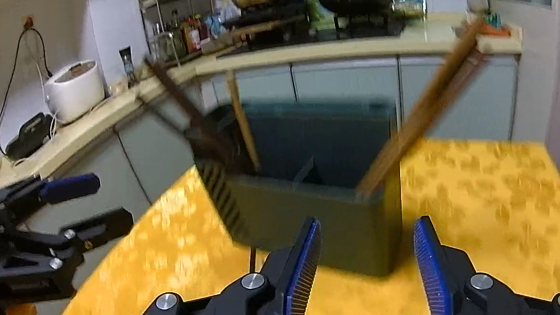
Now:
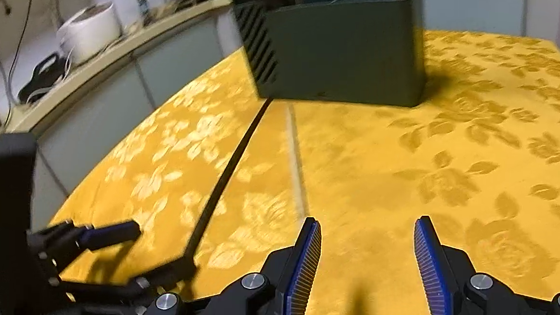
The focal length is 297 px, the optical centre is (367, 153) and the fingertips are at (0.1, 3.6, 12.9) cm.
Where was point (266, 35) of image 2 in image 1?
[230, 199]
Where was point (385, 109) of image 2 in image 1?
[356, 282]
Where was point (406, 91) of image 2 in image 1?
[376, 265]
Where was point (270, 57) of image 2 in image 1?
[237, 217]
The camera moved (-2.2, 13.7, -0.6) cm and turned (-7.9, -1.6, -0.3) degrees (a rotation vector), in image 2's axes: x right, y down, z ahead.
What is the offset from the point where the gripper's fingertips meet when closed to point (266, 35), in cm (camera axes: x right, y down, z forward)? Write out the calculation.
Same point in image 1: (230, 199)
Lens distortion: too large to triangulate
Depth by eye ≈ 30.0 cm
Right of the camera ≈ -11.3 cm
Down from the camera ≈ -13.2 cm
Offset = (right, down, depth) - fingertips = (-11.3, -13.2, 30.0) - (0.1, 3.6, 12.9) = (-11.4, -16.8, 17.1) cm
Between the fingers? no
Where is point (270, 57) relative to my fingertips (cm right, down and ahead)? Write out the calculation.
Same point in image 1: (237, 217)
Lens distortion: too large to triangulate
Depth by eye ≈ 31.7 cm
Right of the camera ≈ -11.1 cm
Down from the camera ≈ -11.1 cm
Offset = (right, down, depth) - fingertips = (-11.1, -11.1, 31.7) - (0.1, 3.6, 12.9) = (-11.2, -14.7, 18.8) cm
Between the fingers? no
